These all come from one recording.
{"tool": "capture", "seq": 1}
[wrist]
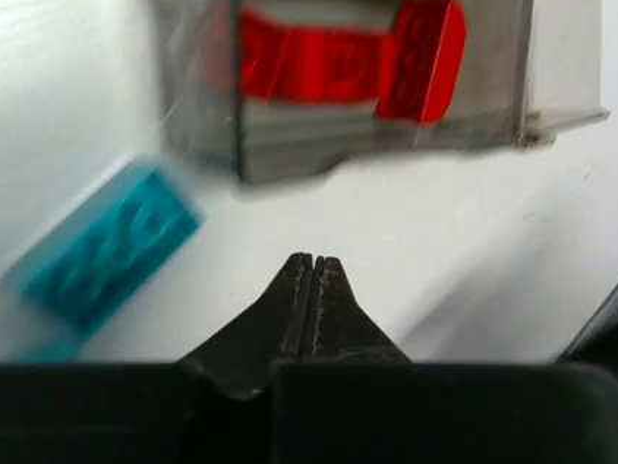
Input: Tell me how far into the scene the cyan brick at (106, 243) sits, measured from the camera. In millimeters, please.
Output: Judging by eye, the cyan brick at (106, 243) is 209 mm from the camera.
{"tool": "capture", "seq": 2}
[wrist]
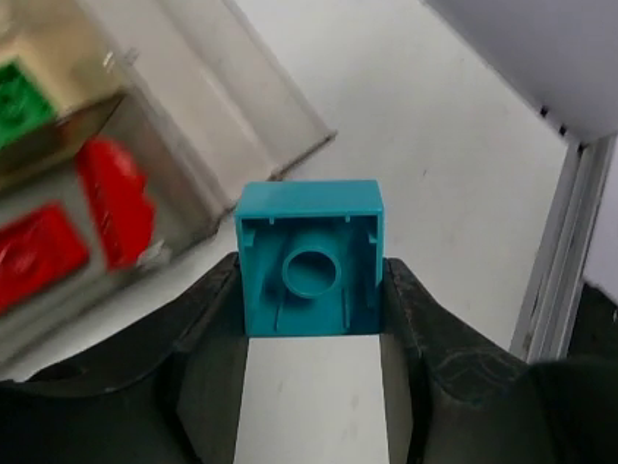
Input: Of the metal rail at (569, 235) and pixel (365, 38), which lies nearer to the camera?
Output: Of the metal rail at (569, 235) and pixel (365, 38), the one in front from the camera's view is pixel (365, 38).
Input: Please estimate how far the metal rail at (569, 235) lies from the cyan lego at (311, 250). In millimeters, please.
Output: The real-world distance between the metal rail at (569, 235) and the cyan lego at (311, 250) is approximately 456 mm.
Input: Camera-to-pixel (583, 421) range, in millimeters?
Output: The estimated depth of pixel (583, 421) from the camera is 35 mm.
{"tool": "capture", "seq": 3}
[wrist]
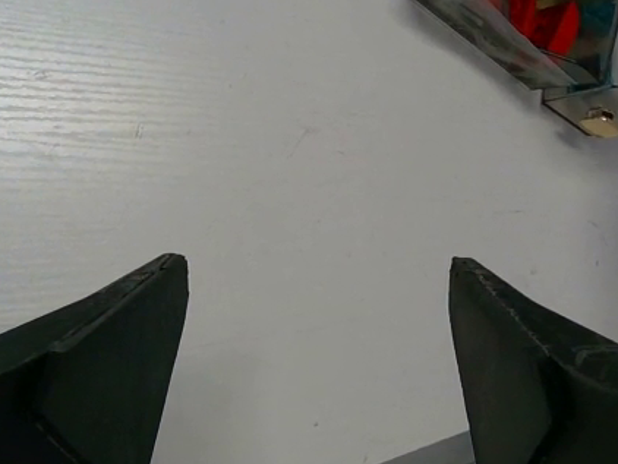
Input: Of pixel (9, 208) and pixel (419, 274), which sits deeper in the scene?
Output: Of pixel (9, 208) and pixel (419, 274), the one farther from the camera is pixel (419, 274).
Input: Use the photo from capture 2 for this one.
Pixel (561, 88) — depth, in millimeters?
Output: The camera sees pixel (561, 88) at a depth of 568 mm.
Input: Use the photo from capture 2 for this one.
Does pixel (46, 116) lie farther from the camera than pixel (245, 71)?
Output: no
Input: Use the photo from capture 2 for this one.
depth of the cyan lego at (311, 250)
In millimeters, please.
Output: The depth of the cyan lego at (311, 250) is 126 mm.
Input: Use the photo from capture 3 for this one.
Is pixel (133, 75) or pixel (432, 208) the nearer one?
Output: Of pixel (133, 75) and pixel (432, 208), the lower depth value goes to pixel (133, 75).
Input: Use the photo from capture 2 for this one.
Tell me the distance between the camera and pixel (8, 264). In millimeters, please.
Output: The depth of pixel (8, 264) is 265 mm.
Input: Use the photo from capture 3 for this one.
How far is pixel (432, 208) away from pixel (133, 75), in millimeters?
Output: The direct distance between pixel (432, 208) and pixel (133, 75) works out to 216 mm.
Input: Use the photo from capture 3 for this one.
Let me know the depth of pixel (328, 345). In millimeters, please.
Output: From where the picture was taken, pixel (328, 345) is about 346 mm away.
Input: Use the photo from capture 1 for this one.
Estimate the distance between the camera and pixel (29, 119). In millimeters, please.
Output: Pixel (29, 119) has a depth from the camera of 205 mm.
